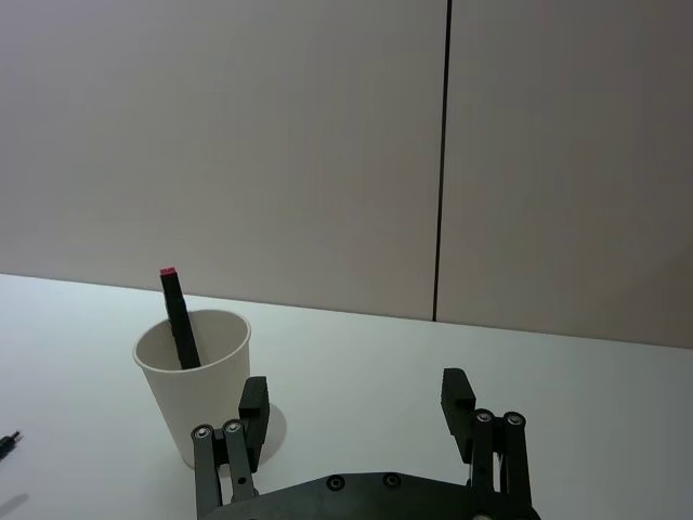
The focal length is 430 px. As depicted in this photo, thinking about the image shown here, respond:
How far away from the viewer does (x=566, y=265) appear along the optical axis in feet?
1.766

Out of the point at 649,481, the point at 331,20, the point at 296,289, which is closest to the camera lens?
the point at 649,481

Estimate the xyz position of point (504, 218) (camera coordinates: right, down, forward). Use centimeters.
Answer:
(19.5, -5.2, 53.4)

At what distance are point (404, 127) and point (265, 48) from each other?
195mm

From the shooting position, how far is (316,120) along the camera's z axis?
538 millimetres

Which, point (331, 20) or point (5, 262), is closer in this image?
point (331, 20)

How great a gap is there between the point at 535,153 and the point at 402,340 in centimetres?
28.1

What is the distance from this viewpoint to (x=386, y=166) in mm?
543

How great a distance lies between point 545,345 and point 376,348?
0.725 ft

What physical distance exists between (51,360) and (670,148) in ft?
2.515

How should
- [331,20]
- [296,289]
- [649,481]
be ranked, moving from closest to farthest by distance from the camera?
1. [649,481]
2. [331,20]
3. [296,289]

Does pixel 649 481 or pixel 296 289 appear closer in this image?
pixel 649 481

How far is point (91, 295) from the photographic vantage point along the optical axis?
674 millimetres

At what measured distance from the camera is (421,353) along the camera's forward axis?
1.754ft

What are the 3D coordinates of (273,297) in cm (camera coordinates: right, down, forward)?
(-11.7, 5.8, 66.2)

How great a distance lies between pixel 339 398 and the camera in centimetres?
46.5

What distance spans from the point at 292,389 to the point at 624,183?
1.463 feet

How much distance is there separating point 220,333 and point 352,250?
255 millimetres

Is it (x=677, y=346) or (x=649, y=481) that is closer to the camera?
(x=649, y=481)

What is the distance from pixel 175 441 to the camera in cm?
37.0

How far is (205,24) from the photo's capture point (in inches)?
20.40

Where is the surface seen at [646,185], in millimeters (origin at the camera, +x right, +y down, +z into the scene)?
(341, -85, 481)

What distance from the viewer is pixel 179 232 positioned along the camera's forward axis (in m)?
0.648
